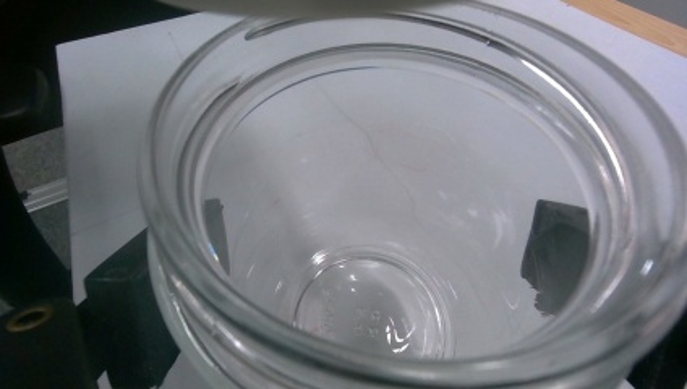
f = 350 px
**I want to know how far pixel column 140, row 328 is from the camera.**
59 mm

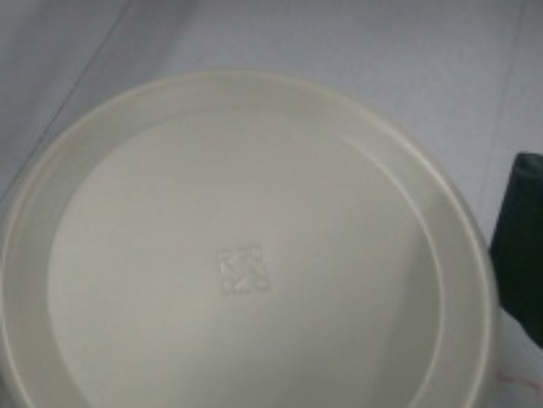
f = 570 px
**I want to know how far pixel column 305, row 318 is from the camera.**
90 mm

